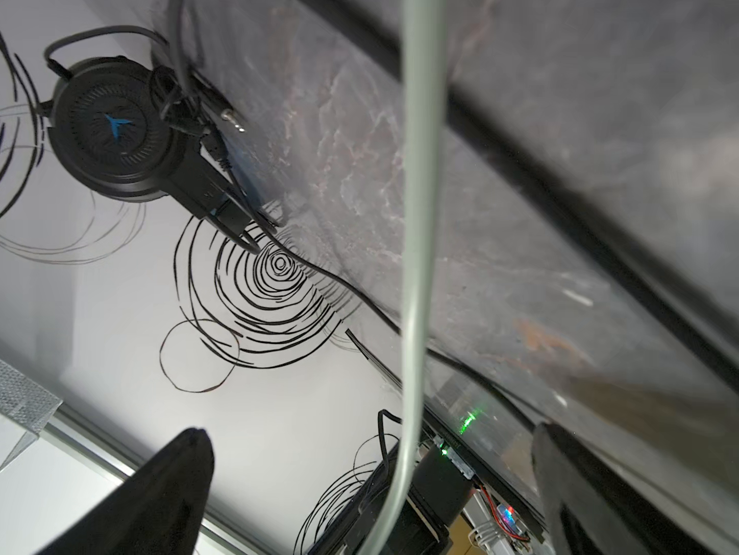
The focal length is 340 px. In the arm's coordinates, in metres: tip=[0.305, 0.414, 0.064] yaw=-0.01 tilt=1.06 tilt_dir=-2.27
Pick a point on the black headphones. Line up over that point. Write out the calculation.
Black headphones: at (114, 132)
Where the gripper would land: (483, 317)
Offset right in the image ≈ -0.257 m
Offset up in the image ≈ -0.102 m (measured parallel to the ground, though from here the point appears above the landing spot)
Image right, in the arm's axes = (cos(yaw), sin(yaw)) = (cos(-0.01), sin(-0.01)) = (1.000, -0.010)
Image up, in the arm's axes = (-sin(yaw), cos(yaw)) = (0.010, 1.000)
Move = offset right × image right + offset up × image up = -0.257 × (1.000, -0.010) + (-0.102) × (0.010, 1.000) = (-0.258, -0.099) m
Target = tip + move = (0.305, 0.414) + (-0.258, -0.099) = (0.047, 0.315) m
Distance to move = √((-0.258)² + (-0.099)²) = 0.276 m
Already lined up (within 0.02 m)? 0.276 ≥ 0.02, so no
